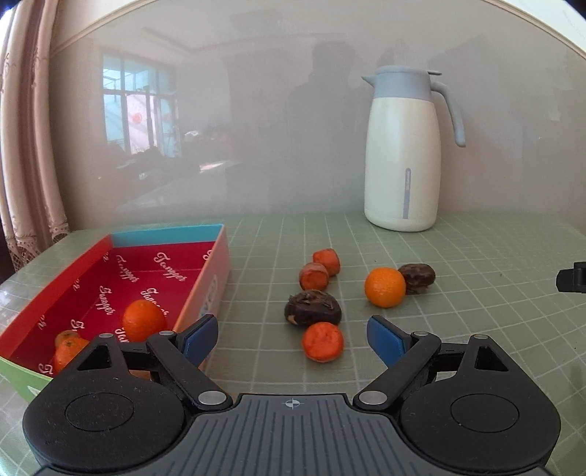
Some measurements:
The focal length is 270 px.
- greater camera distance (the round bright orange tangerine @ x=384, y=287, the grey-blue lid @ x=401, y=84): The grey-blue lid
- est. distance pixel x=329, y=216 to pixel x=444, y=385: 44.2 cm
- pixel x=293, y=300 depth value: 22.4 cm
- pixel x=507, y=185 depth value: 47.2 cm
- true distance pixel x=507, y=185 to pixel x=523, y=307: 41.6 cm
- the dark brown wrinkled fruit @ x=313, y=307 distance to camera: 21.3 cm
- pixel x=523, y=307 depth (from camera): 21.3 cm
- which nearer pixel x=444, y=385 or pixel x=386, y=34: Pixel x=444, y=385
